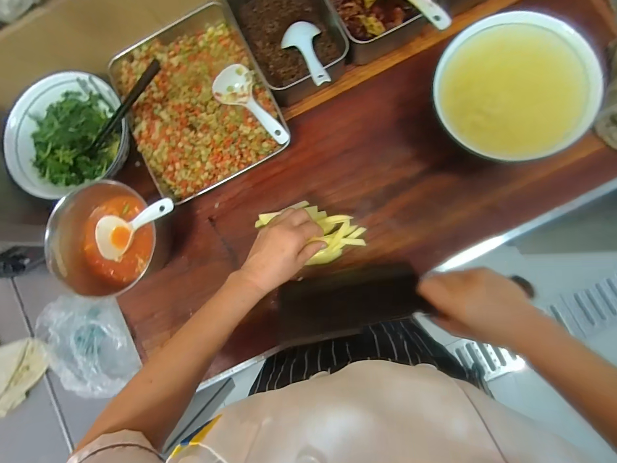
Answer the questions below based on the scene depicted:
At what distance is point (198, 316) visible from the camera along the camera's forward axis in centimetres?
33.4

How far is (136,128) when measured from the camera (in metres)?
0.459

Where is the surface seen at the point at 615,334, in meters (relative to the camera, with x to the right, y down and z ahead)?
(1.130, 0.377, 1.043)

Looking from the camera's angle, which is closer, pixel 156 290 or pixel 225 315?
pixel 225 315

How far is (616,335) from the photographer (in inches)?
41.32

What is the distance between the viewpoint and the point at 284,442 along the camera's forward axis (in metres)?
0.183

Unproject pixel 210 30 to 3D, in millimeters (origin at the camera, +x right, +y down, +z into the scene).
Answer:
(-174, -356, 504)

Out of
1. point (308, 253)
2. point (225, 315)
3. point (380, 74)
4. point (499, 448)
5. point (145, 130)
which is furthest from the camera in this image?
point (380, 74)

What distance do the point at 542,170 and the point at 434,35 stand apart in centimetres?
28.6

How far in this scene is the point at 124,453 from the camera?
0.233 meters

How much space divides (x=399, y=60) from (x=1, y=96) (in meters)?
0.649

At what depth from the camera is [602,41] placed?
0.453m

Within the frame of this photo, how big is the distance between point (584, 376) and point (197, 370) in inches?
14.94

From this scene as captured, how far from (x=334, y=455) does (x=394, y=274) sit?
11.25 inches

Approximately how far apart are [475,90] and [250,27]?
38.2 cm

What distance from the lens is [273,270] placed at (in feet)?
1.175

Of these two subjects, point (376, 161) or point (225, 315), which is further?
point (376, 161)

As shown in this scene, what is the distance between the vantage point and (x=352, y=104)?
1.671ft

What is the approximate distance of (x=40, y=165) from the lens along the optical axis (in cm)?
46.4

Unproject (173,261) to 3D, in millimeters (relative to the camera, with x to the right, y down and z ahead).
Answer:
(-232, 51, 488)

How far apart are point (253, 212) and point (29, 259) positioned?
15.52 inches

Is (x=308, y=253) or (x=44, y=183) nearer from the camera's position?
(x=308, y=253)

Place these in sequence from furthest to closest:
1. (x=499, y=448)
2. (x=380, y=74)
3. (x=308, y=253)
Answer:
(x=380, y=74)
(x=308, y=253)
(x=499, y=448)
